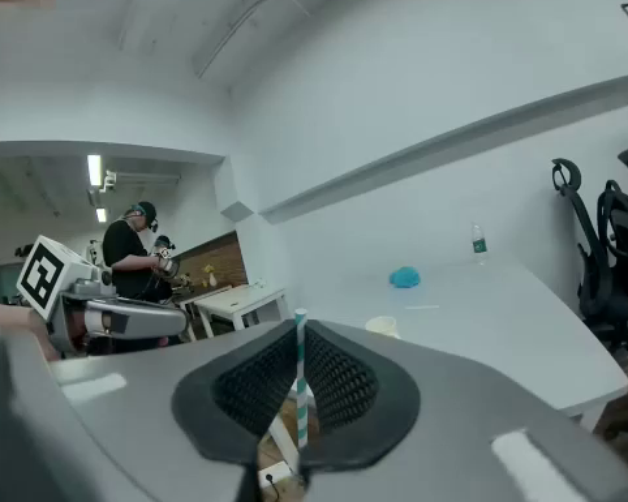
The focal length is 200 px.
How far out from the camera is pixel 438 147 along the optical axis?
1050 mm

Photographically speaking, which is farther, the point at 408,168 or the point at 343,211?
the point at 343,211

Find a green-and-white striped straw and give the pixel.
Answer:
(301, 386)

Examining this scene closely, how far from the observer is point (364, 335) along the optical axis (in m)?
0.097

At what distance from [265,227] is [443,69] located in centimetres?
194.9

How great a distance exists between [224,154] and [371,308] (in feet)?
6.452

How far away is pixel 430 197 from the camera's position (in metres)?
1.153

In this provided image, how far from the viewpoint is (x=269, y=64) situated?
1465 millimetres

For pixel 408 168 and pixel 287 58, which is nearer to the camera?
pixel 408 168

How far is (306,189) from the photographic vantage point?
1.529 metres

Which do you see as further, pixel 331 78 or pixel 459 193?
pixel 331 78

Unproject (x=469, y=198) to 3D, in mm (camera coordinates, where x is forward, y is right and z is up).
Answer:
(1017, 966, 295)

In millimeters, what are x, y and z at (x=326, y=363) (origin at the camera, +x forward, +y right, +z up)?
(93, 6, -56)

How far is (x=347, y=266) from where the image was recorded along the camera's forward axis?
5.281 ft

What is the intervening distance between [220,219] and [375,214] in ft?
6.846

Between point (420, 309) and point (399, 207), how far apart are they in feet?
2.690

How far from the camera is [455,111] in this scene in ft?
2.707

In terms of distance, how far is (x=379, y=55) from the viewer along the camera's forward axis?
3.103 feet
